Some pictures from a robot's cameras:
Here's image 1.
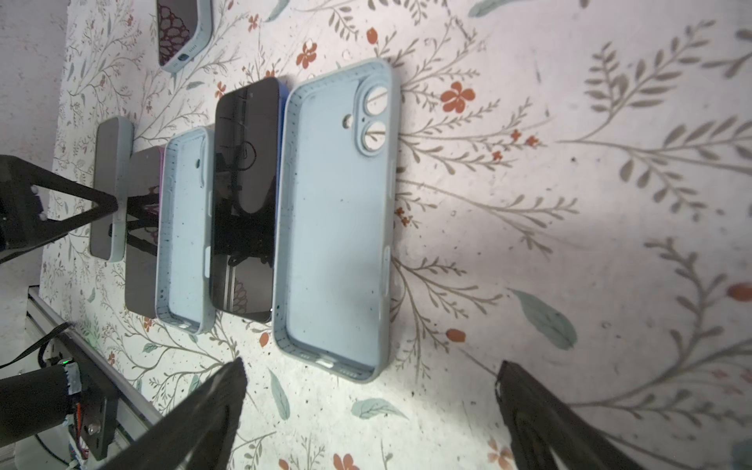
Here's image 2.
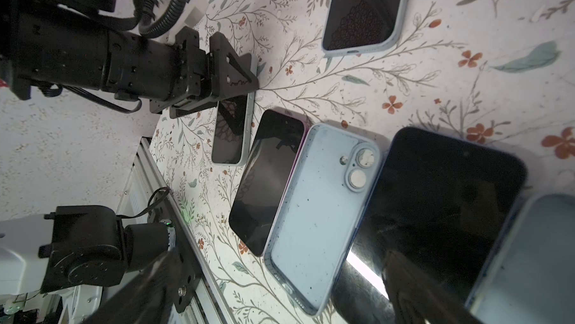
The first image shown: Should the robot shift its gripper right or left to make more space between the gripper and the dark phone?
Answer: right
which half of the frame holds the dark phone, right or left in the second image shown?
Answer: right
